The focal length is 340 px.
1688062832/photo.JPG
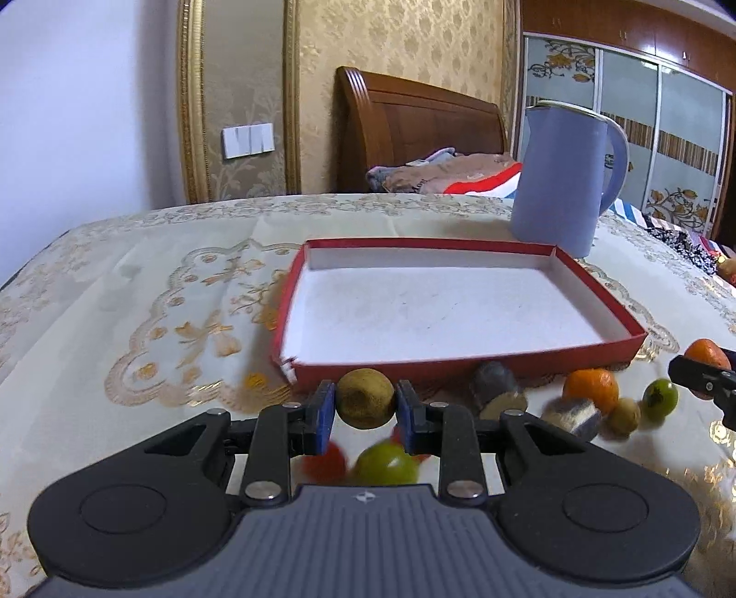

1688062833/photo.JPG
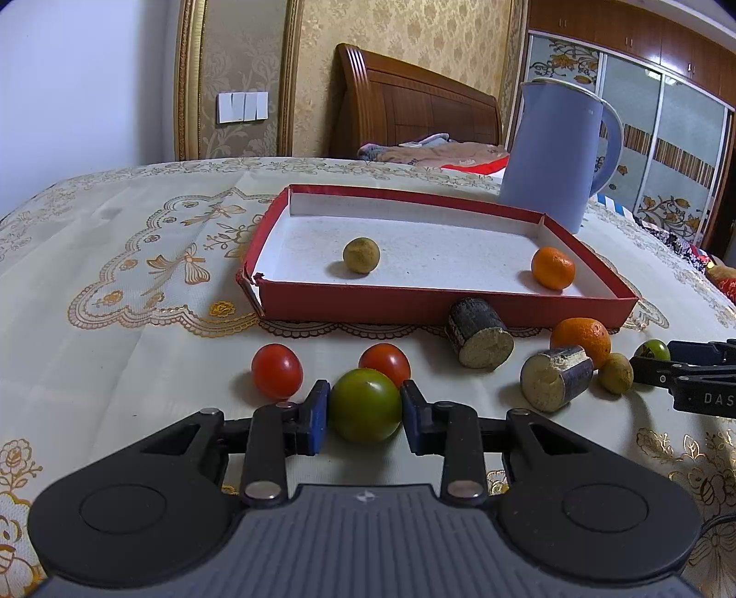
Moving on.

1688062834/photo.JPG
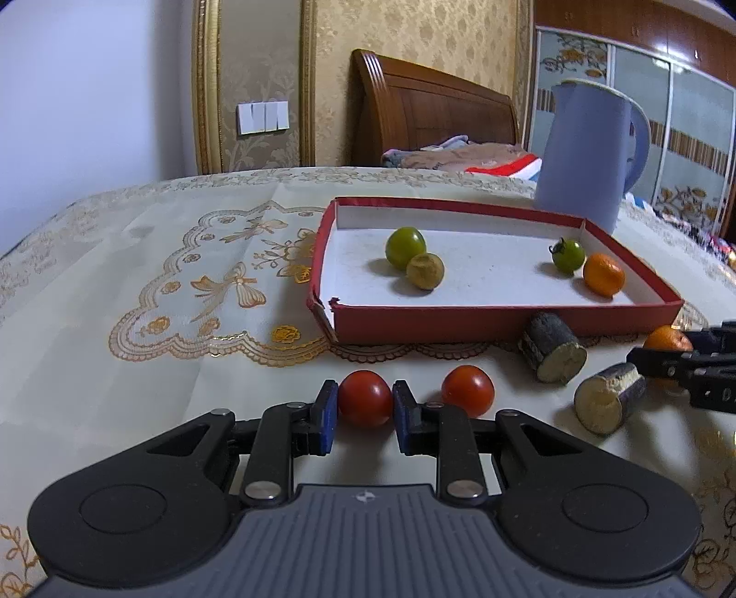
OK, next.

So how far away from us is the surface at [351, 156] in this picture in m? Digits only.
1.233
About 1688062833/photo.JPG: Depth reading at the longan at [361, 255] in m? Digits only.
0.259
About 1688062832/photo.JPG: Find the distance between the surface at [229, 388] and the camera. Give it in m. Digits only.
0.228
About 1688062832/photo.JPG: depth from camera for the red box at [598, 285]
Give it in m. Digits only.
0.311
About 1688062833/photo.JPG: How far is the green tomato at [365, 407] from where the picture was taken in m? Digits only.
0.130
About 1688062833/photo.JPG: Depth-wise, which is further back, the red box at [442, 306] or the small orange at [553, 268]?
small orange
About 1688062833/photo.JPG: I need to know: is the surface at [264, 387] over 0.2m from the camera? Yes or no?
no
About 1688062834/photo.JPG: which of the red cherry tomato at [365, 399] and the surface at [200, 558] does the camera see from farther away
red cherry tomato at [365, 399]
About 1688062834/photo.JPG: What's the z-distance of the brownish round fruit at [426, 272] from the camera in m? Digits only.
0.250
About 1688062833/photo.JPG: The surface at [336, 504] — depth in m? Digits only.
0.057
